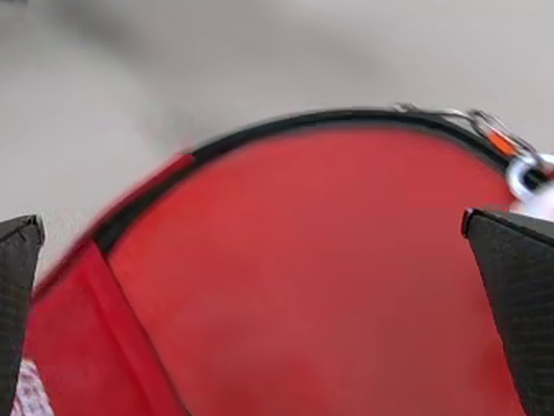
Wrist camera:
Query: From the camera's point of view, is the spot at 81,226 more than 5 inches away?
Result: yes
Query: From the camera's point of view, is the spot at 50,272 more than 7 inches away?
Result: yes
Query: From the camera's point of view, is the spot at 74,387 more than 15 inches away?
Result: no
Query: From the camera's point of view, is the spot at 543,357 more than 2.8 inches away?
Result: yes
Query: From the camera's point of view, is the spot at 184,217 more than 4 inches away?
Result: yes
